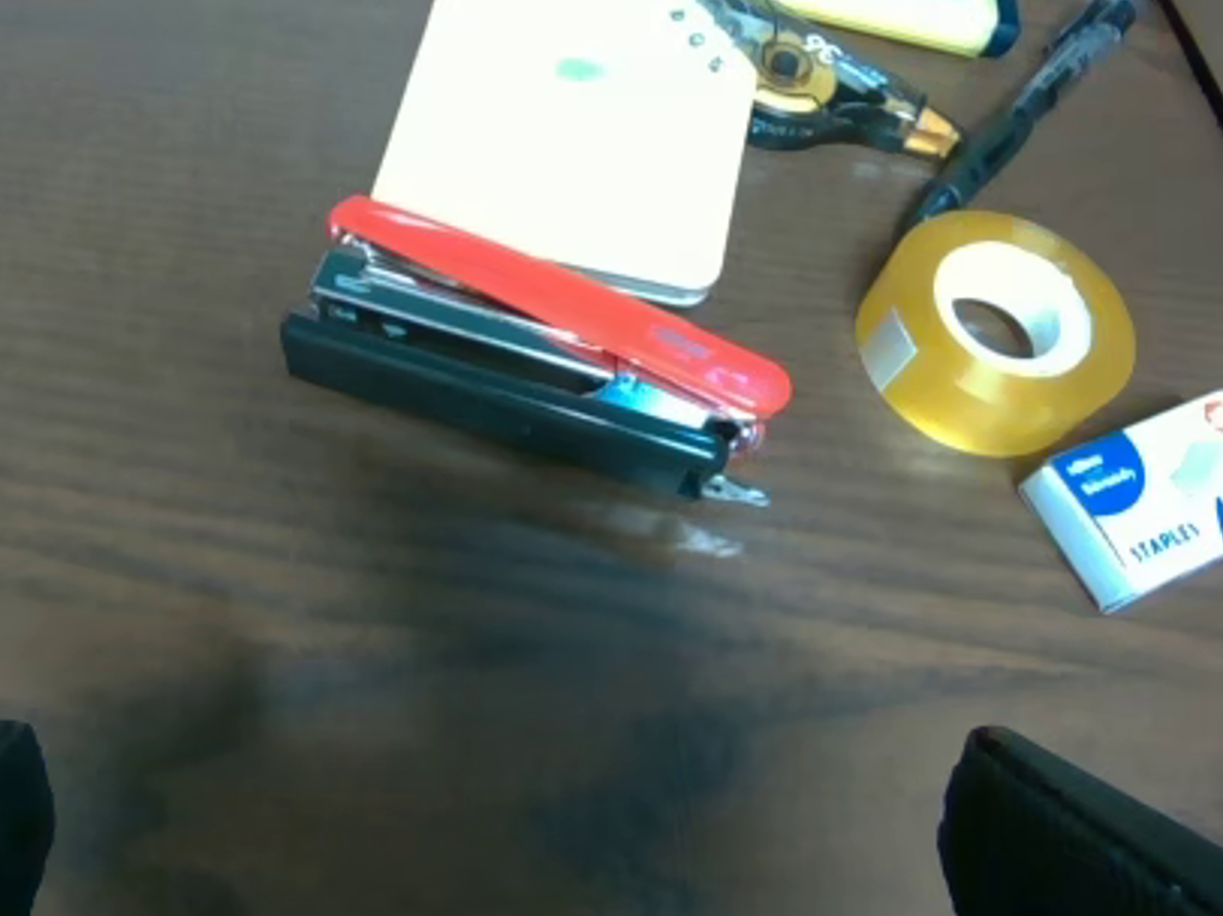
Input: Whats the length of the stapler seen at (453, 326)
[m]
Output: About 0.096 m.
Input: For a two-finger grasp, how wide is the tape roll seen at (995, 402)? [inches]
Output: Around 2.1 in across.
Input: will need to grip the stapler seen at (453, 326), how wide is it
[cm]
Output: I'd put it at 3.7 cm.
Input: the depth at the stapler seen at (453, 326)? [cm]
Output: The camera is 19.8 cm from the stapler seen at (453, 326).
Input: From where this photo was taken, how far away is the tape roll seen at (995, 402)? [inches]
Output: Roughly 8.1 in.
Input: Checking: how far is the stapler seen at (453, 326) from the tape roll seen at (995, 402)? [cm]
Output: 11.5 cm
